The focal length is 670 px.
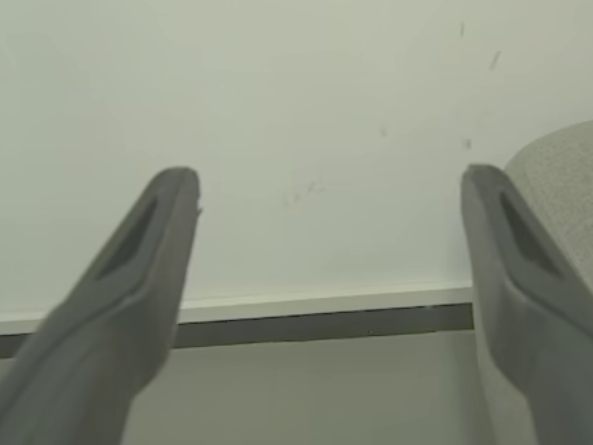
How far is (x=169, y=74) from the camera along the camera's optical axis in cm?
70.2

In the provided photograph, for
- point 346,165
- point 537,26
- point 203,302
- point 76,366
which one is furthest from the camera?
point 203,302

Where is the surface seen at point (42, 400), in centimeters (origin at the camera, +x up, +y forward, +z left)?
(-1.8, 7.2, 2.6)

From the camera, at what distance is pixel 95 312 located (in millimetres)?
82

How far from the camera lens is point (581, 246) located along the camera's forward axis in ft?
1.34

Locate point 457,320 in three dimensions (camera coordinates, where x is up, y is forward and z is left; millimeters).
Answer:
(-121, 816, -202)

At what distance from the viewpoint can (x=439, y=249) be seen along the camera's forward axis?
2.531ft

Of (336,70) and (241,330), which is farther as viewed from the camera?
(241,330)

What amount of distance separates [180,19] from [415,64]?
246 millimetres

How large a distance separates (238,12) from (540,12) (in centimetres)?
30.4

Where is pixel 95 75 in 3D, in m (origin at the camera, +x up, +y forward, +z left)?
(0.159, 0.713, 0.213)

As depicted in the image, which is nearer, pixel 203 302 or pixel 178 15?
pixel 178 15

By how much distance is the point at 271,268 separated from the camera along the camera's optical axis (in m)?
0.81

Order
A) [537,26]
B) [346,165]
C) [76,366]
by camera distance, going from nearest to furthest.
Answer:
[76,366] < [537,26] < [346,165]

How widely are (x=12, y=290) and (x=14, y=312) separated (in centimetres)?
3.5

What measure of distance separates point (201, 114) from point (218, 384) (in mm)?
331

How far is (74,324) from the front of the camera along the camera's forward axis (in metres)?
0.08

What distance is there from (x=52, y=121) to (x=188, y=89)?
16.1 centimetres

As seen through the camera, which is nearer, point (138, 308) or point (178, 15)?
point (138, 308)

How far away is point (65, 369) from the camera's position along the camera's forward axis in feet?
0.25

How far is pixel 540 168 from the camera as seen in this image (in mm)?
499

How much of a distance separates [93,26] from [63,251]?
28.6cm

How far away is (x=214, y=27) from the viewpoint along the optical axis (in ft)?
2.21
